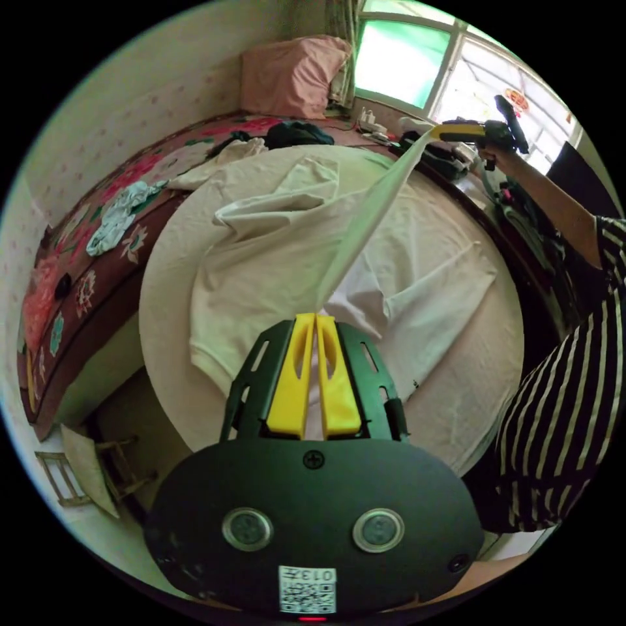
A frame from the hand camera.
<question>need distance pixel (441, 195) to pixel (200, 184)
I need it in cm. Round it. Format: JSON</question>
<answer>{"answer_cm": 72}</answer>
<question>need distance pixel (162, 394) to pixel (212, 183)
I need it in cm. Round it. Format: JSON</question>
<answer>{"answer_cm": 46}</answer>
<question>need distance pixel (357, 191) to pixel (357, 204)
I need it in cm. Round it. Format: JSON</question>
<answer>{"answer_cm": 5}</answer>
